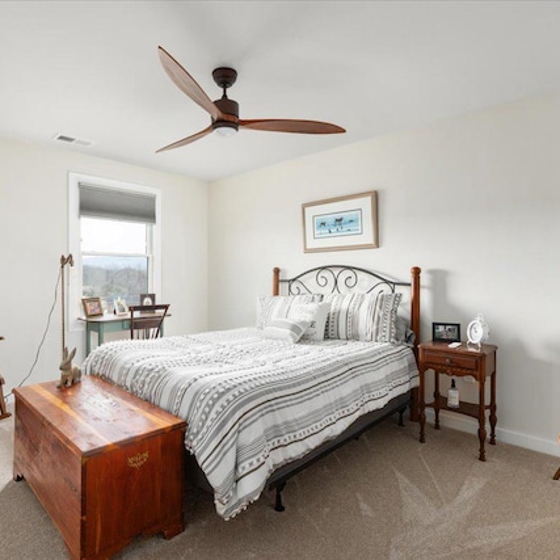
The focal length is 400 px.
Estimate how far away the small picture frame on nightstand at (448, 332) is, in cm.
307.2
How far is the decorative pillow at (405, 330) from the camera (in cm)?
327.3
